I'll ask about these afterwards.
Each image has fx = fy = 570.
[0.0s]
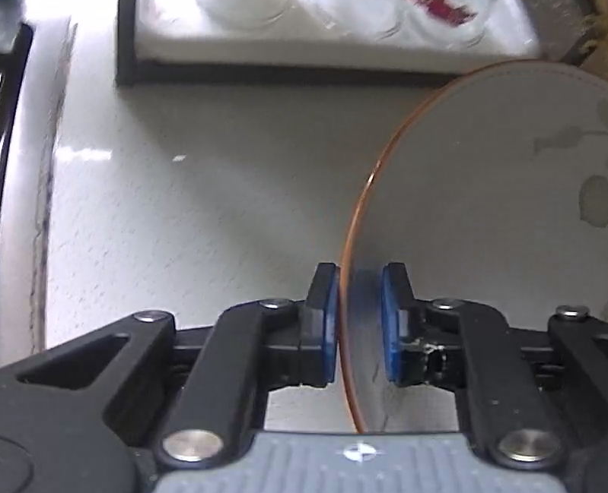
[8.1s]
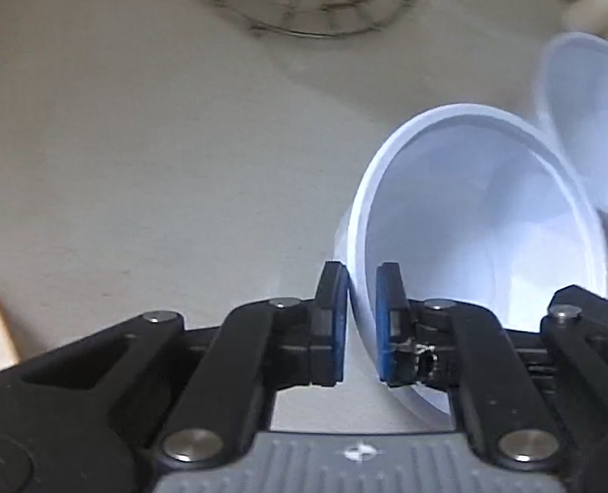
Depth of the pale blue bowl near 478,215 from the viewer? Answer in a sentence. Its depth is about 21.3 cm.
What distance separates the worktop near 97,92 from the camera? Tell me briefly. 23.8 cm.
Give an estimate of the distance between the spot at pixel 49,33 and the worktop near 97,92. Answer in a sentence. I'd say 4.0 cm.
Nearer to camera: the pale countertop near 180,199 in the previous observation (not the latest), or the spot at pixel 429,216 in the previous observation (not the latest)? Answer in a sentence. It's the spot at pixel 429,216 in the previous observation (not the latest).
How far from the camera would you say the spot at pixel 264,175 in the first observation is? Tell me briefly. Looks like 29.1 cm.
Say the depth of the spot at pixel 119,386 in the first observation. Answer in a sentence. The camera is 7.7 cm from the spot at pixel 119,386 in the first observation.
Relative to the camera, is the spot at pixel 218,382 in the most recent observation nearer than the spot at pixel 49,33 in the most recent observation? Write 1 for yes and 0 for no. 1
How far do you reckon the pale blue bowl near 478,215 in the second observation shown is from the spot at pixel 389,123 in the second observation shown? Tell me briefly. 9.2 cm or so.
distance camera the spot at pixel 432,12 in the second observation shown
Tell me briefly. 31.4 cm from the camera.
